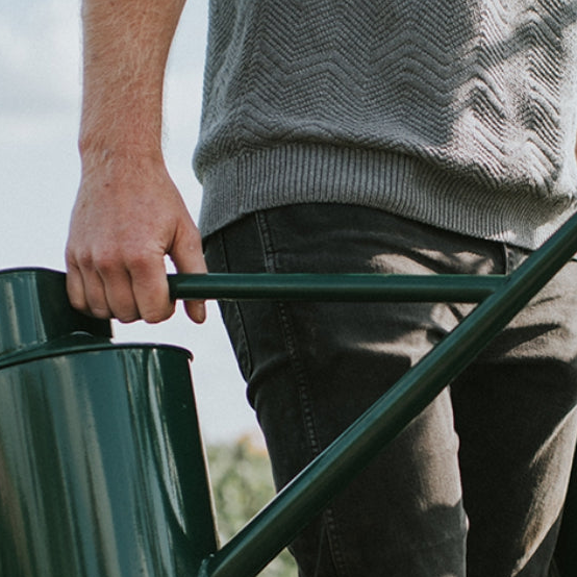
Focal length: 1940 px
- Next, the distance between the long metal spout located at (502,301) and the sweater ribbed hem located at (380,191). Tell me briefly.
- Roughly 0.6 ft.
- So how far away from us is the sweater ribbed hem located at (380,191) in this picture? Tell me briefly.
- 5.2 ft from the camera.
